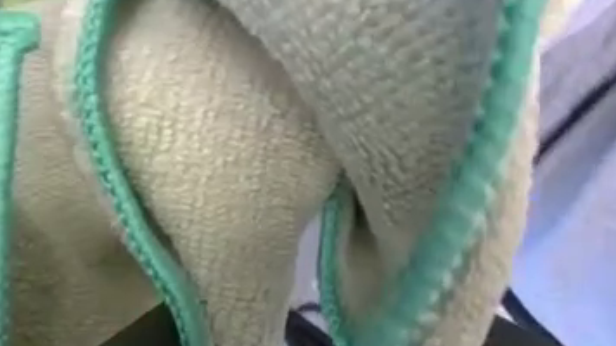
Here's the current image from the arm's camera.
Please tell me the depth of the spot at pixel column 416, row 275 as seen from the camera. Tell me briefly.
Somewhere near 6.6 centimeters.
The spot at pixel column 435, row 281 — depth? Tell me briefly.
Somewhere near 6.5 centimeters.
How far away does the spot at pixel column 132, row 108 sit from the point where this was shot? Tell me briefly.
It's about 7.5 centimeters away.
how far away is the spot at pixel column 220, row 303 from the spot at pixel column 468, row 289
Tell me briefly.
Around 3.5 centimeters, point to point.
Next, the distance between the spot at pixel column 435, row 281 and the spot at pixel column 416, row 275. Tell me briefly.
0.2 centimeters or so.
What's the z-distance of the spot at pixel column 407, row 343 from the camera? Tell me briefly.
6.6 centimeters.
